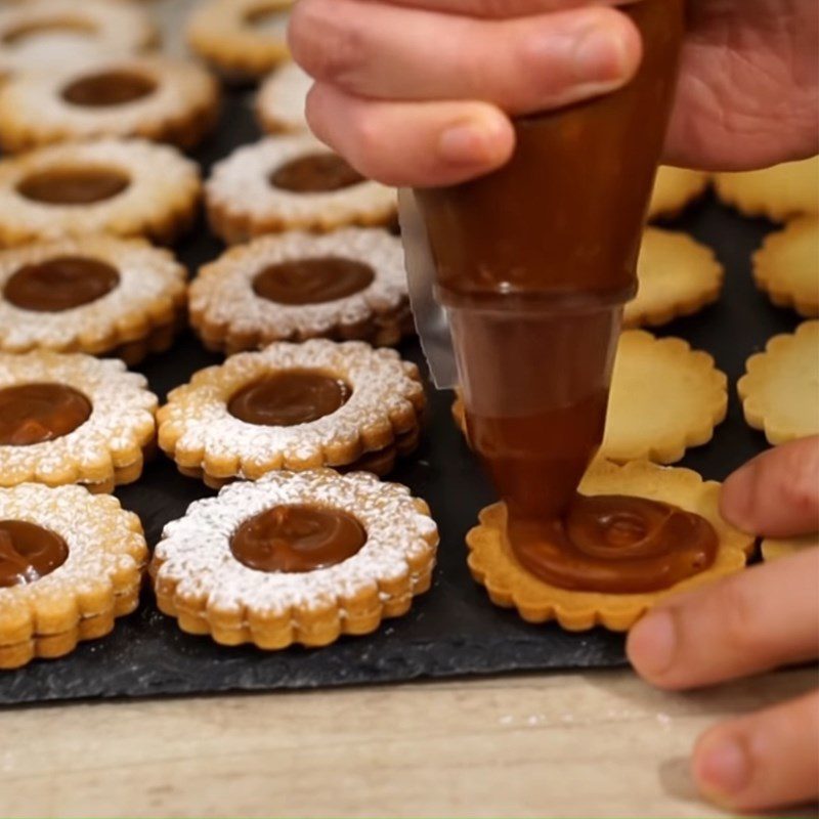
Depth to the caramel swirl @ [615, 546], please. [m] About 0.512 metres.
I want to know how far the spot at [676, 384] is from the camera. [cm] Approximately 59.2 centimetres.
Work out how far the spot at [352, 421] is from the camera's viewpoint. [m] Depth: 0.571 metres.
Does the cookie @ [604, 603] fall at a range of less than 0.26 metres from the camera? Nope.
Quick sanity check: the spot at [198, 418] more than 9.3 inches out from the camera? Yep.
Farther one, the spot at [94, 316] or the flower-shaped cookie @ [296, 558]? The spot at [94, 316] is more distant.
